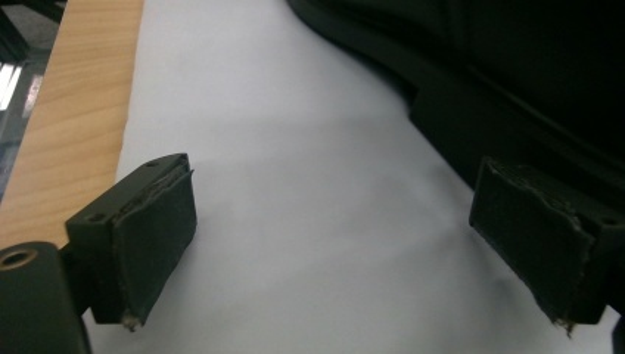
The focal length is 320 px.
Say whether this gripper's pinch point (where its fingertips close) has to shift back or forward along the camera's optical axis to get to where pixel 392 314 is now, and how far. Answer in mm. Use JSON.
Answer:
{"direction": "back", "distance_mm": 22}

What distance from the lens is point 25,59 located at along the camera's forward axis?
108.1cm

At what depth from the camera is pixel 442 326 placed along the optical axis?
0.09 metres

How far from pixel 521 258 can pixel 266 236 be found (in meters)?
0.07

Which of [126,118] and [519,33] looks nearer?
[519,33]

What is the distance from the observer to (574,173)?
7.7 cm

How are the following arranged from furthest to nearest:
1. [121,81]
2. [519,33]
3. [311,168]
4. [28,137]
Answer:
[121,81]
[28,137]
[311,168]
[519,33]

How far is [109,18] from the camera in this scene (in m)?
0.19

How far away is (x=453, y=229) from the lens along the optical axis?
4.06 inches

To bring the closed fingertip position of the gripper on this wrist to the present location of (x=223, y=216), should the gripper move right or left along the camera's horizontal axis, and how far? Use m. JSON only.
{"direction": "left", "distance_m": 0.038}

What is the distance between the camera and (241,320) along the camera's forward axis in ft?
0.29

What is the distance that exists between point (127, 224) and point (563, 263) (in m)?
0.09

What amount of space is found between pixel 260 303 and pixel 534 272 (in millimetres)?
69

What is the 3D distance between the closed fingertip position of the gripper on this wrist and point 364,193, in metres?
0.01

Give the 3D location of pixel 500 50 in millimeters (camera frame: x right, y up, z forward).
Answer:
(56, 37, 94)

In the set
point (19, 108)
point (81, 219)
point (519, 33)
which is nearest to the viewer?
point (81, 219)

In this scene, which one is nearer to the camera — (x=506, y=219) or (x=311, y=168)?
(x=506, y=219)

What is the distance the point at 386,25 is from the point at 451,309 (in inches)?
4.22

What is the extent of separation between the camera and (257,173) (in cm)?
11.4

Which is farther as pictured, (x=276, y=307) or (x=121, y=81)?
(x=121, y=81)

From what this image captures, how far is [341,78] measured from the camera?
14.9 centimetres

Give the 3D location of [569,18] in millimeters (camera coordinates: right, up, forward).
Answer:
(62, 38, 76)

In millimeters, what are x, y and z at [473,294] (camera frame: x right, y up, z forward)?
(47, -34, 93)

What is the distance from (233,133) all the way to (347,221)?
6.1cm

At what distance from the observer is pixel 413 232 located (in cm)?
11.6

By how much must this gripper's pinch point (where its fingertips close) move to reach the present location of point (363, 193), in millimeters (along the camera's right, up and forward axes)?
(9, -4, 4)

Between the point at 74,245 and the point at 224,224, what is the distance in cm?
4.3
